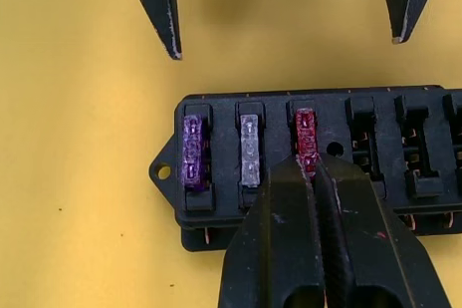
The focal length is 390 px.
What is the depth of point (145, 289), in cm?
12.3
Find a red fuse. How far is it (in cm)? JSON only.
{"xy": [306, 116], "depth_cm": 11.1}
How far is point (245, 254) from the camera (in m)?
0.065
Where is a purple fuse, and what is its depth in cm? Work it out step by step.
Pixel: (192, 167)
Endpoints: (194, 115), (194, 189)
Size in the image = 189 - 115 = 74 px
Actual size ~ 2.1 cm
Distance = focal length * actual size / size in the image = 390 * 2.1 / 74 = 11.1 cm
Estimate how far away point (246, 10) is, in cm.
15.2
